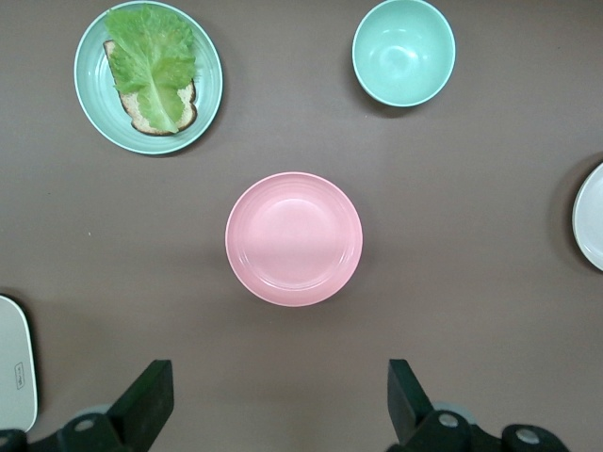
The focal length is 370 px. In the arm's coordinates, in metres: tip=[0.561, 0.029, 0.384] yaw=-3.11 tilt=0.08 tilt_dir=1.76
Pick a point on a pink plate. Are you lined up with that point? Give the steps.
Pink plate: pixel (294, 230)
Where the gripper would land: (294, 227)
Offset right in the picture ~ 0.001 m
Offset up in the picture ~ -0.005 m
Picture right, in the arm's axes = (cos(yaw), sin(yaw)) = (cos(-3.11), sin(-3.11)) = (-1.000, -0.032)
Picture up, in the arm's axes = (-sin(yaw), cos(yaw)) = (0.032, -1.000)
Move = offset right * picture right + offset up * picture up = 0.001 * (-1.000, -0.032) + (-0.005) * (0.032, -1.000) = (-0.001, 0.005) m
New position = tip + move = (0.561, 0.029) + (-0.001, 0.005) = (0.560, 0.034) m
Distance to move = sqrt((-0.001)**2 + 0.005**2) = 0.005 m
Lined up (within 0.02 m)? 0.005 < 0.02, so yes
